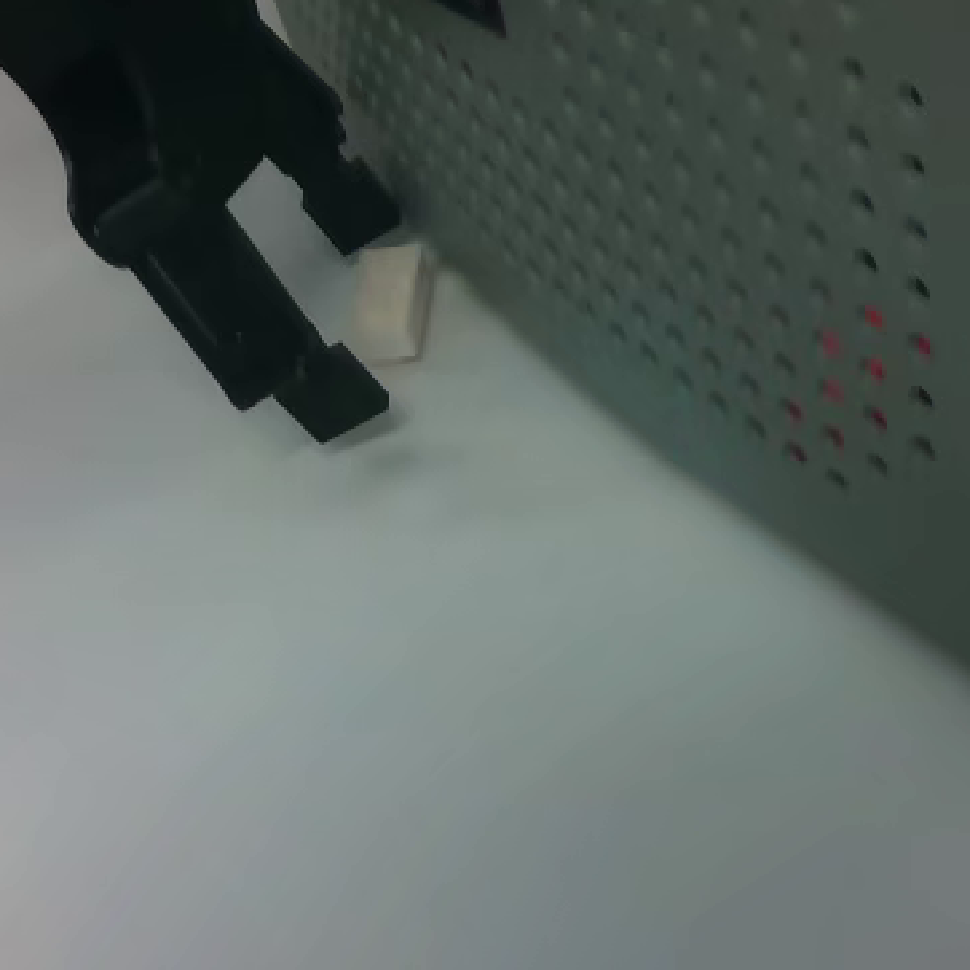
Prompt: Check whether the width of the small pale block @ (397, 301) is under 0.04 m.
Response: yes

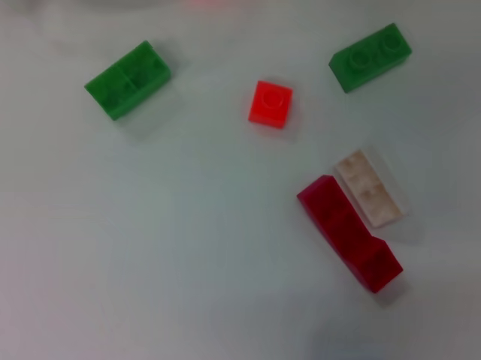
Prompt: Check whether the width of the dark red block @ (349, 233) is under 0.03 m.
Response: yes

